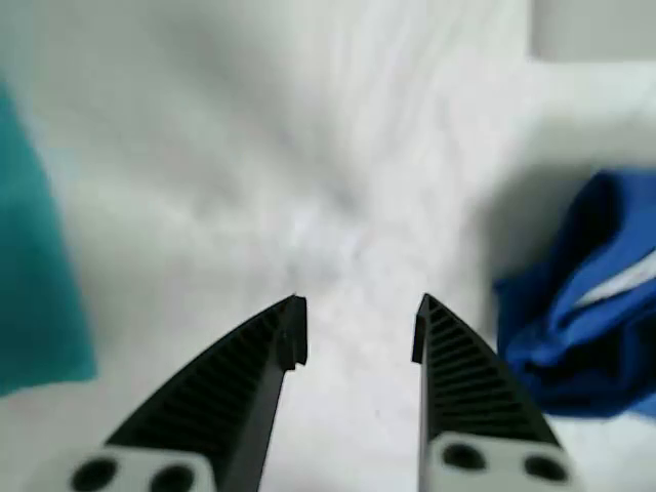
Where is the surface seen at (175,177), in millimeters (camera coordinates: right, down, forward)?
(-41, -19, 126)

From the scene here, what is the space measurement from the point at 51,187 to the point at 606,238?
0.505ft

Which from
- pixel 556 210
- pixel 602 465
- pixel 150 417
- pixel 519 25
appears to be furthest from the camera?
pixel 602 465

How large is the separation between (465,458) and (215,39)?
10.1 cm

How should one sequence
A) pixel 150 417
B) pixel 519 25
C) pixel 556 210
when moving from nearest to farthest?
pixel 150 417
pixel 519 25
pixel 556 210

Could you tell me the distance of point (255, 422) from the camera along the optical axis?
94mm

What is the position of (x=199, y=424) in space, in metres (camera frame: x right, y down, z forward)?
(-0.024, 0.033, 0.086)

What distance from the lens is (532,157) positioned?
0.413ft

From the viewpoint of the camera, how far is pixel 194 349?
6.43 inches

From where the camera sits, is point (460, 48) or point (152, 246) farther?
point (152, 246)

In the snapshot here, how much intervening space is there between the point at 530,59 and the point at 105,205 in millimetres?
118

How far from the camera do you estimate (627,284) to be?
13.4 centimetres

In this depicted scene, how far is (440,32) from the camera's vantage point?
10.8 cm

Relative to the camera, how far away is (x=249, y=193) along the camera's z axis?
5.09 inches

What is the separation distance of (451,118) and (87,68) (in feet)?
0.295

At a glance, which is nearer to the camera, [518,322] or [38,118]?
[38,118]

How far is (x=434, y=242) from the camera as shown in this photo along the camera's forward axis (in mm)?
141

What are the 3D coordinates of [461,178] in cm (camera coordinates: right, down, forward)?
(3.7, -1.9, 12.9)

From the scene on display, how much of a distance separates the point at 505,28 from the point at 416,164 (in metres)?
0.038

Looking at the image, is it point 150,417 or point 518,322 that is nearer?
point 150,417

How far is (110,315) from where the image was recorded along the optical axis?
0.153 m

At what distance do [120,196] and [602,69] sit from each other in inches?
5.09

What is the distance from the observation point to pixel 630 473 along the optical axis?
0.740 ft
